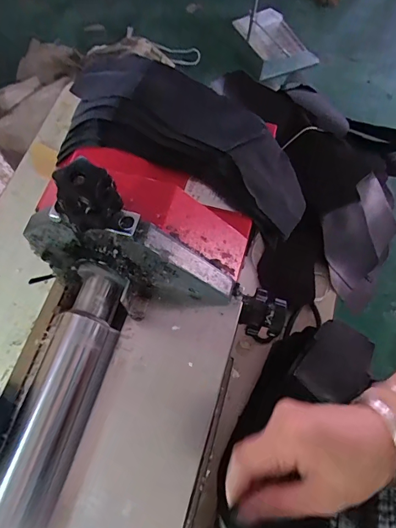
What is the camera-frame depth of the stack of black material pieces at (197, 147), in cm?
44.1
